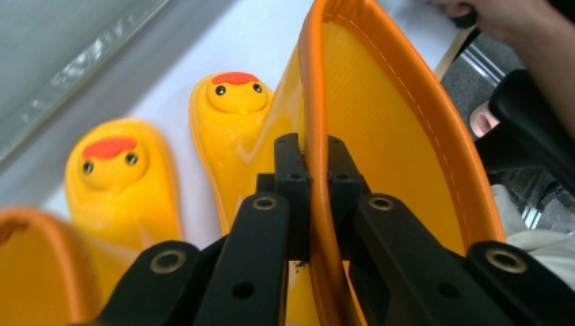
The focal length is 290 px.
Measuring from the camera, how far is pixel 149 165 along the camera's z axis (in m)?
0.231

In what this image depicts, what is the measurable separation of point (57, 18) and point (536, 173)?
1619mm

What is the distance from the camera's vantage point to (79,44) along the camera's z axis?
0.266 meters

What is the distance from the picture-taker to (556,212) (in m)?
1.240

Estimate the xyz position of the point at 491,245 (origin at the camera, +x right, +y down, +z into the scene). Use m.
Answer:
(0.046, 0.018, 0.065)

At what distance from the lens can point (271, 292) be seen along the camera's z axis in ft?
0.168

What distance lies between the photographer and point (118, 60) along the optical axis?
0.275 meters

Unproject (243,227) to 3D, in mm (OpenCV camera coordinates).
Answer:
(-10, 15, 68)

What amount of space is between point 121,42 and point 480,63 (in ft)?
4.711

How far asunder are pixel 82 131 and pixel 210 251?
0.837 ft

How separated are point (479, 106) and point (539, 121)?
3.068ft

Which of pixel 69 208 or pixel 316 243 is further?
pixel 69 208

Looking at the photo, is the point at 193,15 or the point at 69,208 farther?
the point at 193,15

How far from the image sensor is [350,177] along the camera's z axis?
0.086m

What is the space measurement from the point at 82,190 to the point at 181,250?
199 mm

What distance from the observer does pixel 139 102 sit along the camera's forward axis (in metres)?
0.274

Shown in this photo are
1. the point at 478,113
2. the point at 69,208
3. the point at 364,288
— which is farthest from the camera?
the point at 478,113

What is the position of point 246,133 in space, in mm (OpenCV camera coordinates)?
(-32, -23, 239)

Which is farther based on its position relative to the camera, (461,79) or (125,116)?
(461,79)

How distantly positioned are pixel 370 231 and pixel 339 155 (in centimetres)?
3.6

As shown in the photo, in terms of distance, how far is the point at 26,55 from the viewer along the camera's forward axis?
10.00 inches

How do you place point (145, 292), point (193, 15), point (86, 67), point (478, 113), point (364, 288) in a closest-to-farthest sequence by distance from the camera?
point (145, 292)
point (364, 288)
point (86, 67)
point (193, 15)
point (478, 113)

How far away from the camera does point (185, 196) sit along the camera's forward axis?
10.71 inches
